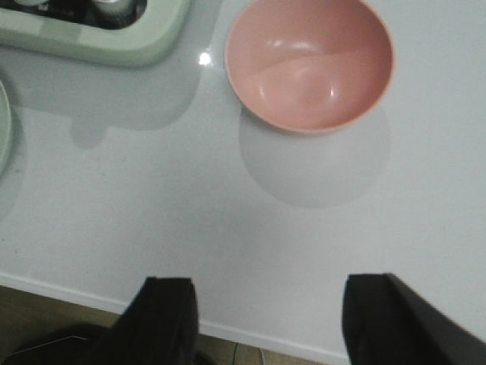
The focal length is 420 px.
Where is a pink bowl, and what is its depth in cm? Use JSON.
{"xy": [309, 63], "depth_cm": 38.4}
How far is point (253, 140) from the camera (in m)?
0.376
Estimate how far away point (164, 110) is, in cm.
38.0
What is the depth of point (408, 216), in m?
0.361
